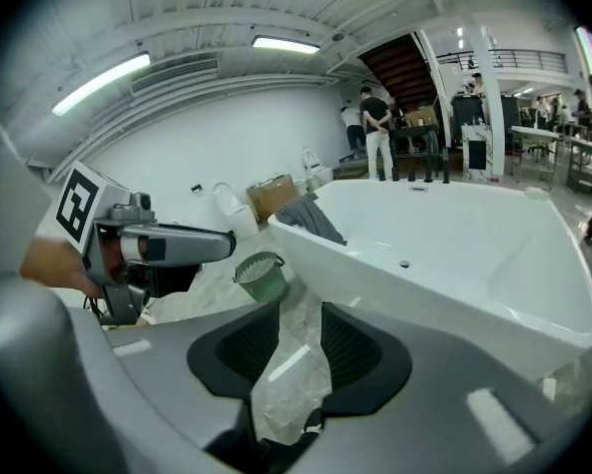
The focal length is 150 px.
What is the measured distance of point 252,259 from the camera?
1.194m

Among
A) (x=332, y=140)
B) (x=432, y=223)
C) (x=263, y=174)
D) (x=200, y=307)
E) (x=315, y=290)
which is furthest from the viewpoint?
(x=332, y=140)

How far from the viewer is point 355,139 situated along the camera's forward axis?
351.9cm

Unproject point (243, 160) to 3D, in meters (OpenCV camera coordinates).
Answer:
(-0.959, -1.377, 2.501)

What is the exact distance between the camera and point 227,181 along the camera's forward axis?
245.2cm

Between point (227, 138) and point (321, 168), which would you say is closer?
point (227, 138)

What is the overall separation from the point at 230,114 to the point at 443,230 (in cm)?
327.7

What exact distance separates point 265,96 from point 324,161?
1.980 m

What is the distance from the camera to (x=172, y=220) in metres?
2.105

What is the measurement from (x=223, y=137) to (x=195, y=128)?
1.654 feet

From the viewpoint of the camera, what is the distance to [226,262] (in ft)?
6.268

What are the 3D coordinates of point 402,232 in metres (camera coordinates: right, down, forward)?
(0.669, -0.021, 0.831)

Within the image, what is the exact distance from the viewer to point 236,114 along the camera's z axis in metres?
2.181

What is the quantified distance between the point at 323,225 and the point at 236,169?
217.5cm

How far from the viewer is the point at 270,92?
7.662ft

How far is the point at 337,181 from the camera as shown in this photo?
46.29 inches

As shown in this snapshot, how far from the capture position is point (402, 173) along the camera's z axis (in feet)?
7.972

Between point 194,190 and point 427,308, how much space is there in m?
2.876

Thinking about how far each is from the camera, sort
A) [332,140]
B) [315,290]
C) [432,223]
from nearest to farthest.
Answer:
[432,223]
[315,290]
[332,140]

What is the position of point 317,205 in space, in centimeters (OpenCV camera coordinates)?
(16.1, -23.9, 113.4)

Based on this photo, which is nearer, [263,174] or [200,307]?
[200,307]

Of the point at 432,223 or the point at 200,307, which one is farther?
the point at 200,307

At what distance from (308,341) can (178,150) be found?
2.979m
